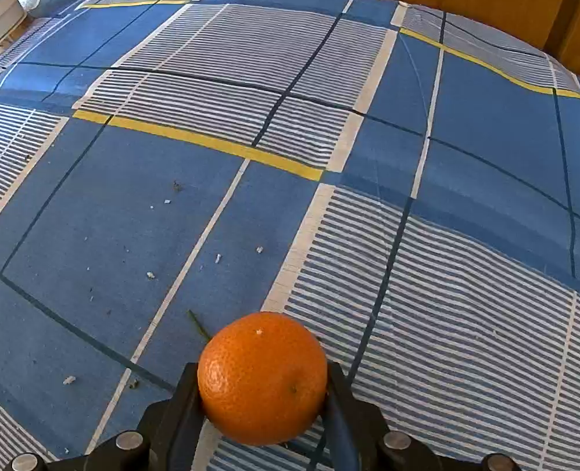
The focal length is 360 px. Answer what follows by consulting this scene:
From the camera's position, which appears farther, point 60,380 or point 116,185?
point 116,185

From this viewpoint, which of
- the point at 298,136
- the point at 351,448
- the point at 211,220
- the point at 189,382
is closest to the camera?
the point at 351,448

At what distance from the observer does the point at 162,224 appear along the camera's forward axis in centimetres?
15.3

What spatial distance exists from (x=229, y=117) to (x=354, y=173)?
73 millimetres

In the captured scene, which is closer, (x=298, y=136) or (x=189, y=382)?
(x=189, y=382)

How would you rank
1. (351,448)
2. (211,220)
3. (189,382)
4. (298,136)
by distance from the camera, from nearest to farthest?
(351,448) < (189,382) < (211,220) < (298,136)

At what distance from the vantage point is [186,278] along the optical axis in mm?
140

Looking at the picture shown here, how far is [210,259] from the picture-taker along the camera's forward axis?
144mm

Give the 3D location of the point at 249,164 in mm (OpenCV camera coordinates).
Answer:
(-19, -34, 167)

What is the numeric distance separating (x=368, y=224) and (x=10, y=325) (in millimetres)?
172

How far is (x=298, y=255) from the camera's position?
5.65 inches

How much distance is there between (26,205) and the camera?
16.0 cm

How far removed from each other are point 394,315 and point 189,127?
0.138m

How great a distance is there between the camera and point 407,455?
0.069 m

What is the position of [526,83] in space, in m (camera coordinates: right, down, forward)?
(0.176, -0.117, 0.206)

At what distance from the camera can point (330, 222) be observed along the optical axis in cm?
15.1

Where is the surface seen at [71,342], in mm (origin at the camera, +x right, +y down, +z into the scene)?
(-91, 43, 124)

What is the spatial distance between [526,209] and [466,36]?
0.170 meters

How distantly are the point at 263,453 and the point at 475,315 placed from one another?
9.8 cm

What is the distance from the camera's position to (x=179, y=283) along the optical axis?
0.138 m

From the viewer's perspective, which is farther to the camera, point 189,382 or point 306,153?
point 306,153

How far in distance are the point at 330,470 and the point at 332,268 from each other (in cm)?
7.7

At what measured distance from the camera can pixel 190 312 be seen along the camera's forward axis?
13.2cm
